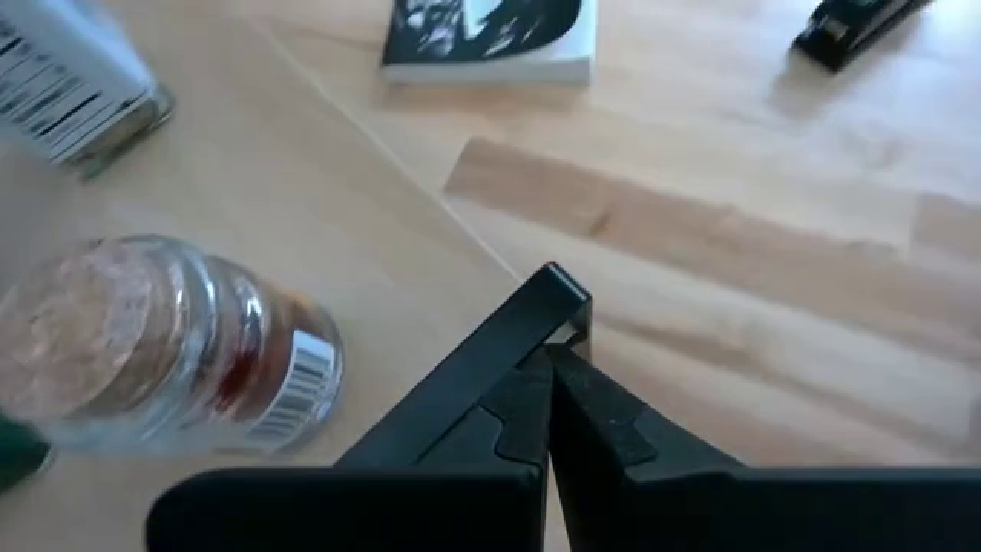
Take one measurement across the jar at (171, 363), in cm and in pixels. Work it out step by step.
Physical span ≈ 8.3 cm
Endpoints: (171, 239), (171, 451)
Apparent span = 451 − 239 = 212 px
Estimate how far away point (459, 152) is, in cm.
32.3
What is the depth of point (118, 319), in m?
0.161
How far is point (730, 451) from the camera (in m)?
0.243
